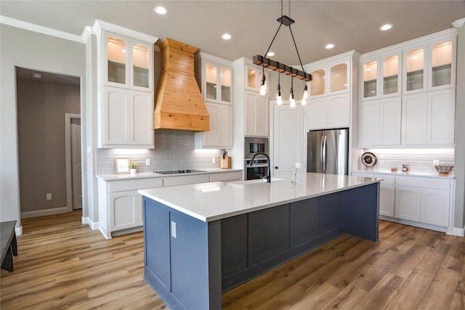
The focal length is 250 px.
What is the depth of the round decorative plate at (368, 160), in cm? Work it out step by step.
Edge pixels: (360, 159), (377, 159)
Real size: about 29.8 cm
Size in the image = 377 - 360 = 17 px
Distance = focal length * real size / size in the image = 250 * 29.8 / 17 = 438.2 cm
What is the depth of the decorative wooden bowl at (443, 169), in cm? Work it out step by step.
Edge pixels: (434, 166), (453, 167)
Real size: about 29.4 cm
Size in the image = sqrt((453 - 434)^2 + (167 - 166)^2) = 19 px
Distance = focal length * real size / size in the image = 250 * 29.4 / 19 = 386.8 cm
